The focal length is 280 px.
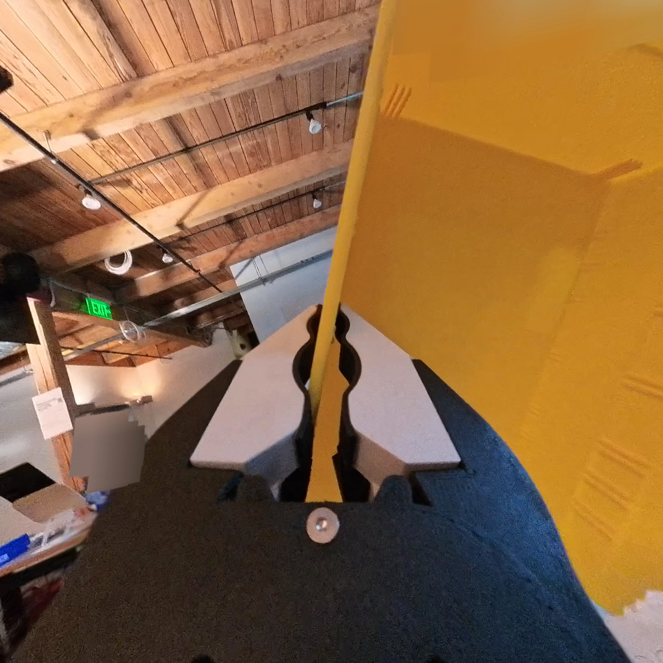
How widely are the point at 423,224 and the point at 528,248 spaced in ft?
0.265

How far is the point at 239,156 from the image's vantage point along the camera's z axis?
2953mm

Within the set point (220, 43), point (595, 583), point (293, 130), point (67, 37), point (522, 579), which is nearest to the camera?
point (522, 579)

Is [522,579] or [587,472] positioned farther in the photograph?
[587,472]

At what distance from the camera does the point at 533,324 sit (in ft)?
0.686

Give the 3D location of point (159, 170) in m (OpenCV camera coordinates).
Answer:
(-1.690, -1.578, 2.730)

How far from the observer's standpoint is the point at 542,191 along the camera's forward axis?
0.191 m

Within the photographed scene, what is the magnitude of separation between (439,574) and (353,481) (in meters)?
0.109

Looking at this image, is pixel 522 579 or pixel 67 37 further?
pixel 67 37

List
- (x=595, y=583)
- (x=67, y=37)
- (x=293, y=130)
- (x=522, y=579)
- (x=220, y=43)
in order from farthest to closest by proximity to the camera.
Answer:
(x=293, y=130)
(x=220, y=43)
(x=67, y=37)
(x=595, y=583)
(x=522, y=579)

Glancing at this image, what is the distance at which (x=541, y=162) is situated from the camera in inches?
7.35

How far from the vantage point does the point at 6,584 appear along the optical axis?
5.453 ft

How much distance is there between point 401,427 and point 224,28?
2.909 metres

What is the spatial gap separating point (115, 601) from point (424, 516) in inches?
2.00

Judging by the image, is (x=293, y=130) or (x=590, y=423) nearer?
(x=590, y=423)

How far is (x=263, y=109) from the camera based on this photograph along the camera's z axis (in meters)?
2.573

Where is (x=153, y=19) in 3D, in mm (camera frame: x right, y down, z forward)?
(-1117, -1954, 1742)

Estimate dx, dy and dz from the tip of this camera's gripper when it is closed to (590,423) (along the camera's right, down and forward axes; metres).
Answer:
(0.176, 0.076, 0.036)

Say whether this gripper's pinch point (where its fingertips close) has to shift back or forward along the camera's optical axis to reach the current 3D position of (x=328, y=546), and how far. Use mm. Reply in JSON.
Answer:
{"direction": "back", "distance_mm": 105}

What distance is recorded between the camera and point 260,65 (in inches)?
80.18

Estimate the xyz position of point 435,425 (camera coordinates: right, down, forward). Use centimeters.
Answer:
(2.7, 2.4, 7.2)

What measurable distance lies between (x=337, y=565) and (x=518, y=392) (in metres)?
0.227

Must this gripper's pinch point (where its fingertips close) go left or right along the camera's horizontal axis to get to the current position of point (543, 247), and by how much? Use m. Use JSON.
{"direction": "right", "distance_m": 0.152}

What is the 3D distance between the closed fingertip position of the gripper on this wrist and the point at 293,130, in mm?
3499

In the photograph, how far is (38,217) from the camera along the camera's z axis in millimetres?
2671

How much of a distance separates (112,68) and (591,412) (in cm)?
300.1

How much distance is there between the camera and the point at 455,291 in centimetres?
19.7
